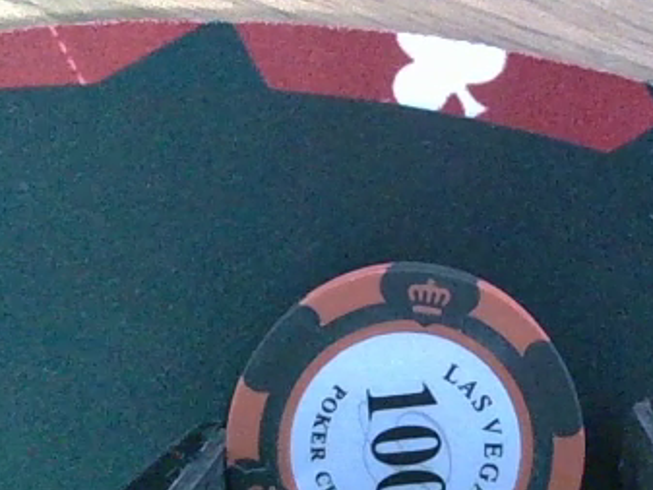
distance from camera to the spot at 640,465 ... 8.9 centimetres
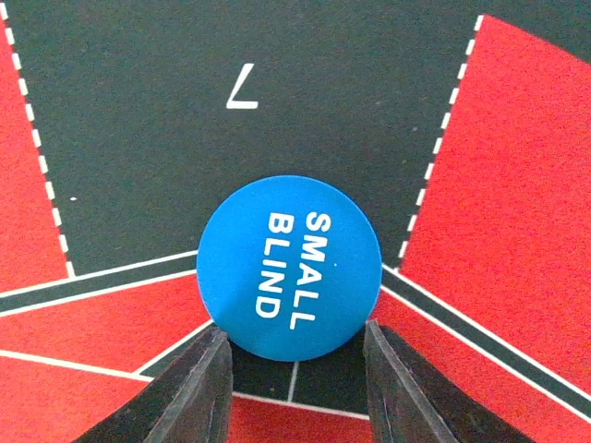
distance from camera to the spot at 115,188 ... 9.8 centimetres
